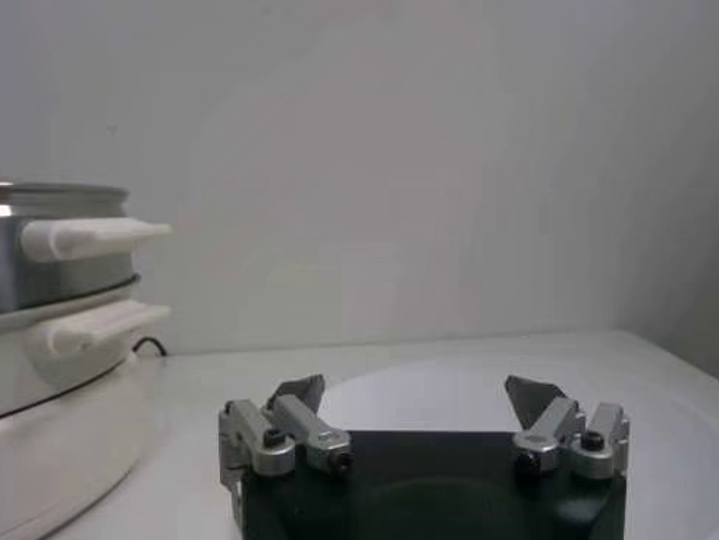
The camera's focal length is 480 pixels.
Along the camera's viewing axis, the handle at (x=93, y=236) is eleven inches out.
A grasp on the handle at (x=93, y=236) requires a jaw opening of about one inch.
